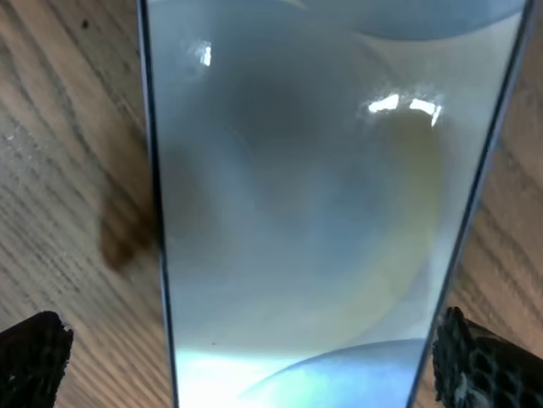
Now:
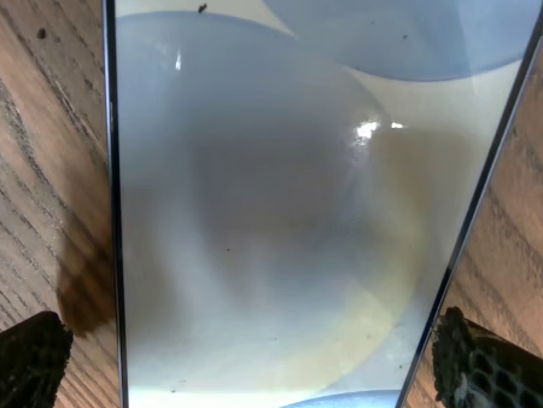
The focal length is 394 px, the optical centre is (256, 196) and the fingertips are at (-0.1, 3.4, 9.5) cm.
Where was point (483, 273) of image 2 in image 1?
[501, 225]
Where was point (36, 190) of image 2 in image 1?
[86, 165]
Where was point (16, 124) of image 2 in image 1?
[67, 108]
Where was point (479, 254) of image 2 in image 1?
[496, 206]
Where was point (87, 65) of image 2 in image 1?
[124, 50]
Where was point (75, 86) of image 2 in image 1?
[115, 69]
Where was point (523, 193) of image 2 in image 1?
[536, 145]
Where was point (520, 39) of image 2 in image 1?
out of view
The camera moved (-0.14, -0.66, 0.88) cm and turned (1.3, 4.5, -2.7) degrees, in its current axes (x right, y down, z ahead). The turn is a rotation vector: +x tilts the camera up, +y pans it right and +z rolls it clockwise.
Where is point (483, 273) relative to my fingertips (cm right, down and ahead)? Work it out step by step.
Same point in image 1: (501, 225)
Lens distortion: small
Without the rotation = (501, 225) rotated by (-1.3, -4.5, 2.7) degrees = (459, 243)
Parallax in y = 243 - 273 = -30 px
Pixels from centre = 243 - 196 = 47 px
Depth = (focal length * move down - pixels from centre * move ahead) / parallax = (394 * (-0.66) - 47 * 0.88) / (-30) = (-260.04 - 41.36) / (-30) = -301.4 / (-30) = 10.0 cm
Right of the camera = (x - centre x) * depth / focal length = (483 - 256) * 10.0 / 394 = 5.8 cm
Down from the camera = (y - centre y) * depth / focal length = (273 - 196) * 10.0 / 394 = 2.0 cm
Offset = (right, down, depth) - fingertips = (5.8, 2.0, 10.0) - (-0.1, 3.4, 9.5) = (5.9, -1.4, 0.5) cm
Between the fingers? no
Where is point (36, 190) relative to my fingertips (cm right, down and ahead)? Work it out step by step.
Same point in image 1: (86, 165)
Lens distortion: small
Without the rotation = (86, 165) rotated by (-1.3, -4.5, 2.7) degrees = (50, 164)
Parallax in y = 164 - 190 = -26 px
Pixels from centre = 164 - 196 = -32 px
Depth = (focal length * move down - pixels from centre * move ahead) / parallax = (394 * (-0.66) - (-32) * 0.88) / (-26) = (-260.04 - (-28.16)) / (-26) = -231.88 / (-26) = 8.9 cm
Right of the camera = (x - centre x) * depth / focal length = (36 - 256) * 8.9 / 394 = -5.0 cm
Down from the camera = (y - centre y) * depth / focal length = (190 - 196) * 8.9 / 394 = -0.1 cm
Offset = (right, down, depth) - fingertips = (-5.0, -0.1, 8.9) - (-0.1, 3.4, 9.5) = (-4.9, -3.5, -0.6) cm
Between the fingers? no
